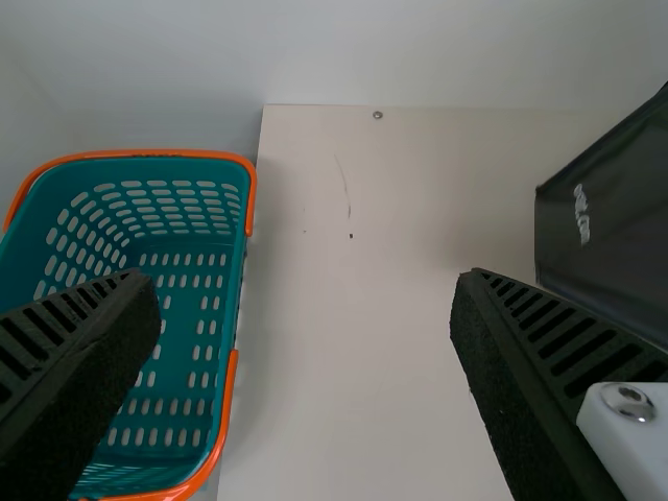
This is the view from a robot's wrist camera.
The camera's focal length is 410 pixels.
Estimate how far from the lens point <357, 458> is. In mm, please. 390 mm
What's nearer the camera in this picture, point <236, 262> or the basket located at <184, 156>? point <236, 262>
